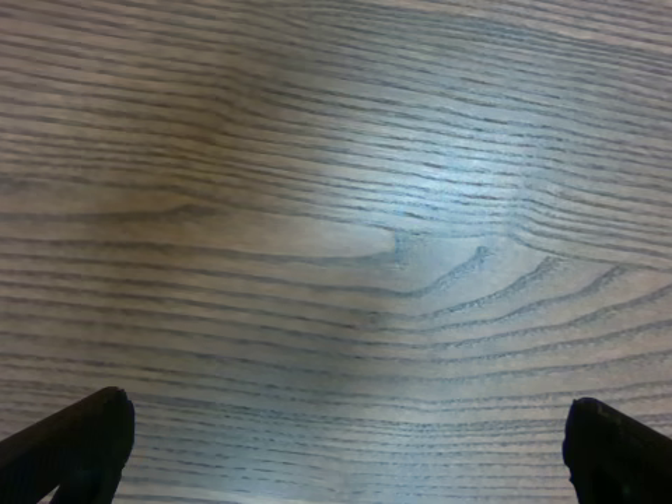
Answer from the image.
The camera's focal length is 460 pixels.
estimated depth of the point at (357, 328) (mm) ... 191
the point at (322, 171) depth (from camera) (mm) ... 183
distance from camera to the point at (626, 66) (mm) ... 182
range the point at (310, 97) to the point at (454, 42) (mm) ... 61
the point at (454, 42) camera range (mm) ... 179
the point at (322, 171) → the point at (156, 305) length (mm) ... 87
depth of the point at (156, 305) (mm) ... 187
